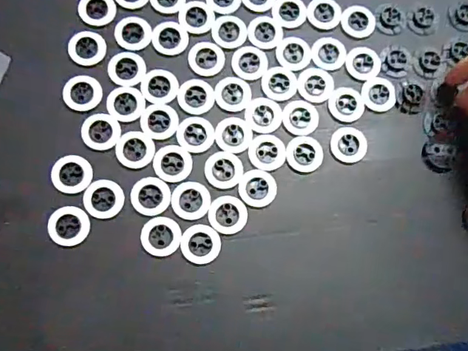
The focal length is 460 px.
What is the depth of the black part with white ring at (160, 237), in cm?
33.5
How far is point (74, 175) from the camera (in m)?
0.338
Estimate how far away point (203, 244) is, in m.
0.337
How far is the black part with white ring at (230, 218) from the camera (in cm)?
34.3
